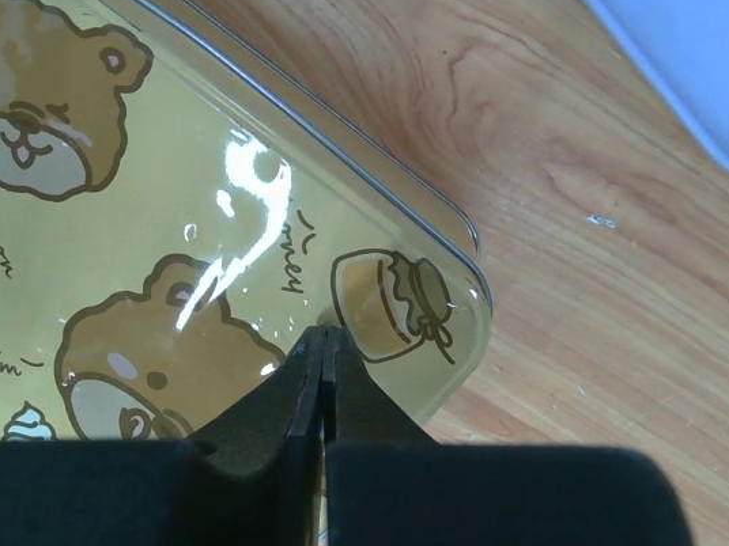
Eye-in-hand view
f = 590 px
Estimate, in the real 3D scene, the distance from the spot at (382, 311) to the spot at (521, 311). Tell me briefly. About 8.4cm apart.
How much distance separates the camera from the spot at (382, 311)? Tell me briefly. Roughly 14.5cm from the viewpoint.
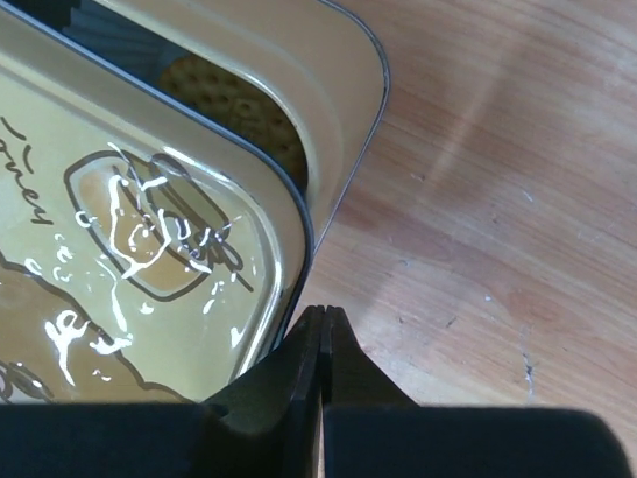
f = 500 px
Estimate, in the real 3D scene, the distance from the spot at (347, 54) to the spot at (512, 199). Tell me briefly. About 6.6cm apart.
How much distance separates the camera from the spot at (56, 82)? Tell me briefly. Roughly 8.8cm from the viewpoint.
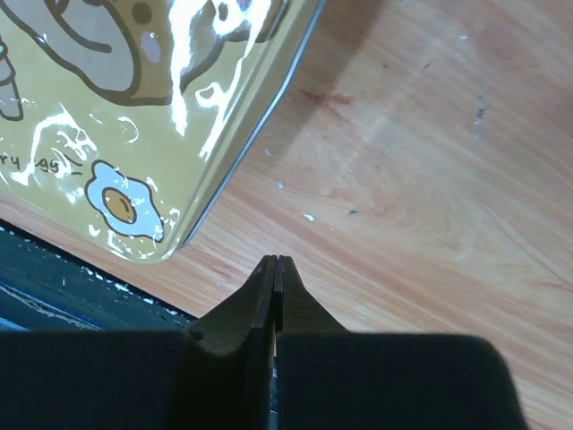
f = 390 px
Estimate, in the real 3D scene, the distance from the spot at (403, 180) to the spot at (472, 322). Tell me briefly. About 12.2cm apart.
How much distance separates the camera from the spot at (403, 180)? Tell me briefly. Roughly 20.4cm from the viewpoint.
